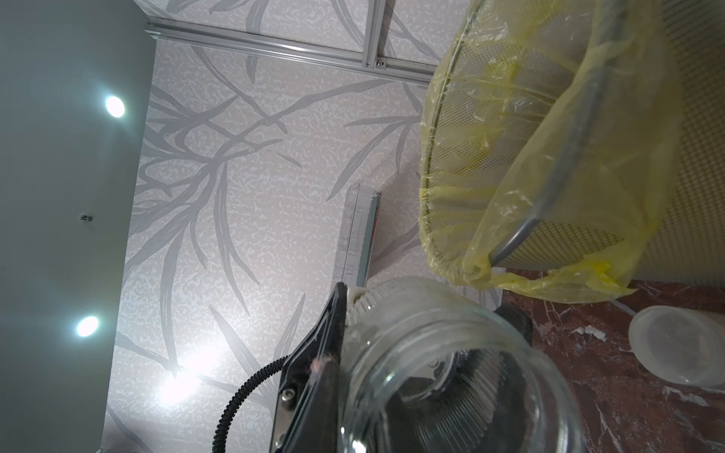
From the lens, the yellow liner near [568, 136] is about 12.0 cm away.
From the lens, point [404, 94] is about 67.1 cm away.
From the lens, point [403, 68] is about 64.0 cm away.
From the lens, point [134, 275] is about 65.0 cm away.
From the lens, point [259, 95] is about 66.0 cm away.
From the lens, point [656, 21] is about 10.9 cm away.
